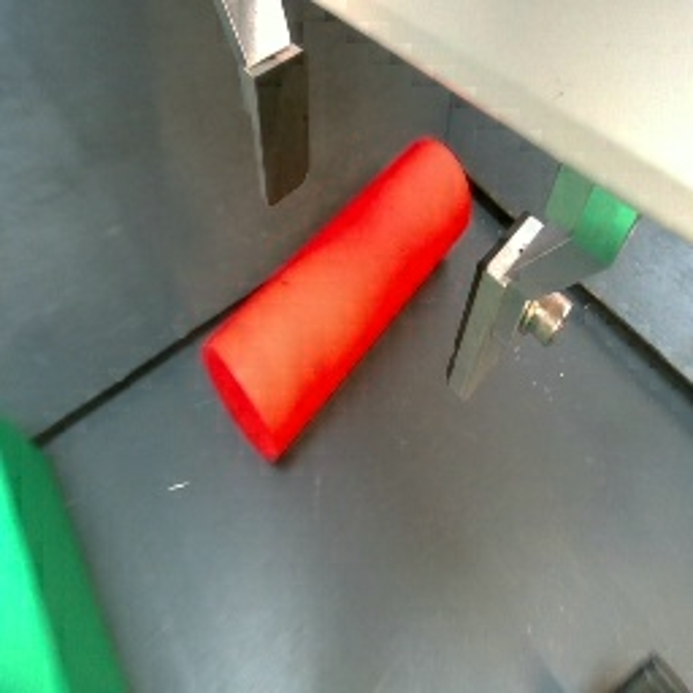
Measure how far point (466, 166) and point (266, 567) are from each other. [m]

about 0.226 m

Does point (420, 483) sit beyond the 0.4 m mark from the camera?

no

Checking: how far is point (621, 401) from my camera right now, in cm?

about 22.2 cm

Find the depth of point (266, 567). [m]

about 0.182 m

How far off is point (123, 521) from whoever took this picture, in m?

about 0.189 m

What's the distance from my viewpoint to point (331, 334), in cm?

about 18.8 cm

